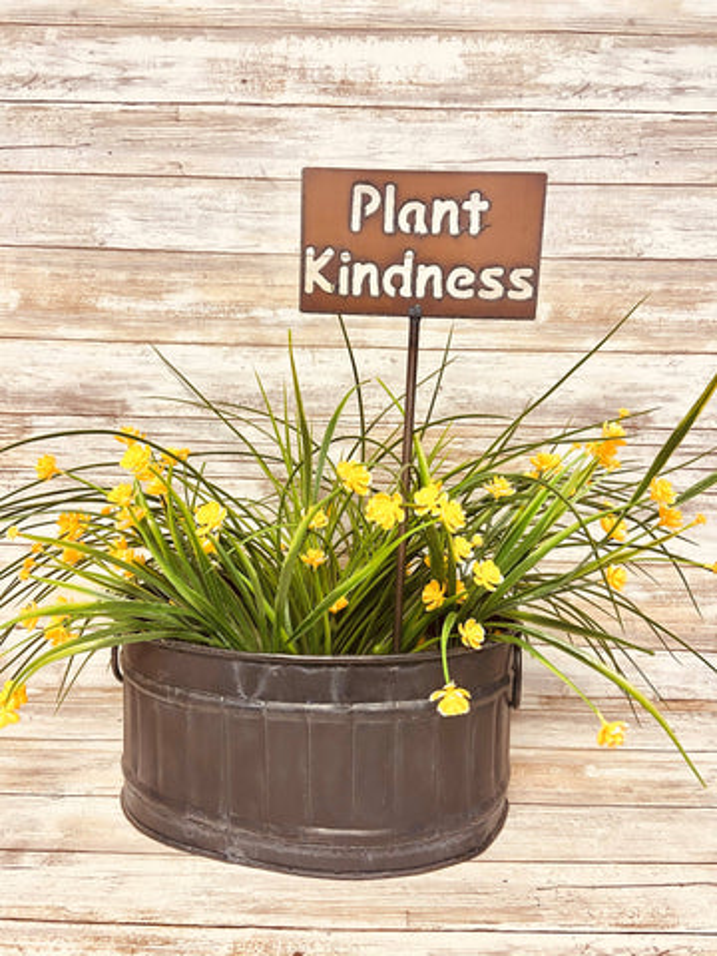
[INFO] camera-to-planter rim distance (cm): 116
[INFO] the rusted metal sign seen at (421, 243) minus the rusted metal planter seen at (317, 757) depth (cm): 31
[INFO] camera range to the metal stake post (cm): 117
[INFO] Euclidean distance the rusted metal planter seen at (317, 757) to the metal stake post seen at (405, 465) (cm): 22
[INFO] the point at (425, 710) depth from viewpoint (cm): 118
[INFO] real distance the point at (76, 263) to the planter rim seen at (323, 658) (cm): 53
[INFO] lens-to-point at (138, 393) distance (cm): 153
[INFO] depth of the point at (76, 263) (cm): 151
